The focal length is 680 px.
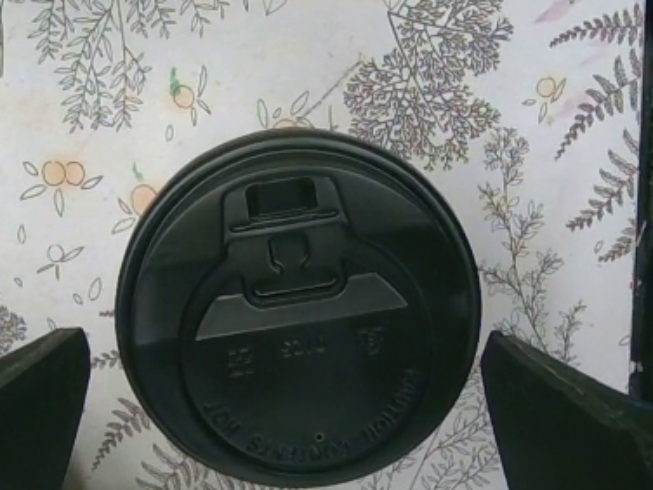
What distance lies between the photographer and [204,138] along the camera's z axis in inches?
10.33

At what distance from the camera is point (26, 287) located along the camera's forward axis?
0.27 metres

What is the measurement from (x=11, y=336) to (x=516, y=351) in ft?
0.70

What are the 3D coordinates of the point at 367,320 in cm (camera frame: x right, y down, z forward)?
(0.9, 1.8, 15.9)

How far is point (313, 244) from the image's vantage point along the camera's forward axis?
15.4 cm

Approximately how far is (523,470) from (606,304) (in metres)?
0.18

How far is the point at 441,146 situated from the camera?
0.27 meters

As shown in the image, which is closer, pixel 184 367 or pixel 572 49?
pixel 184 367

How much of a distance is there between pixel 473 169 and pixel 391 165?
0.12 metres

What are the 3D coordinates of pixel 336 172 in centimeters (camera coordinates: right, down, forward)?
(0.2, -1.6, 15.1)

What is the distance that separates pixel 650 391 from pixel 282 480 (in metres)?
0.20

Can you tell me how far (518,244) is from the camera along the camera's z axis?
0.28 meters

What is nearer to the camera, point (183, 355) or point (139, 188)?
point (183, 355)

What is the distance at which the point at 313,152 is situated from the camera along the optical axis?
6.03 inches

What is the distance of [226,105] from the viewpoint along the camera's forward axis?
10.27 inches

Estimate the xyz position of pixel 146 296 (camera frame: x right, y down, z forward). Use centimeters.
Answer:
(-4.0, 1.2, 15.1)

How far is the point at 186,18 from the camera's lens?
0.834ft

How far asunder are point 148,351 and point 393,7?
16.8 centimetres

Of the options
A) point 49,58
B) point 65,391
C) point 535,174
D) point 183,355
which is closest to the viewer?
point 65,391

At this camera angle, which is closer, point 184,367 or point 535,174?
point 184,367

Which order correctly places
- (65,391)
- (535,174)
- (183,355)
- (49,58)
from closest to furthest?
1. (65,391)
2. (183,355)
3. (49,58)
4. (535,174)

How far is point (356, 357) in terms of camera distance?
161 millimetres

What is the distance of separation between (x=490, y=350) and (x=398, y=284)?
2.5 centimetres
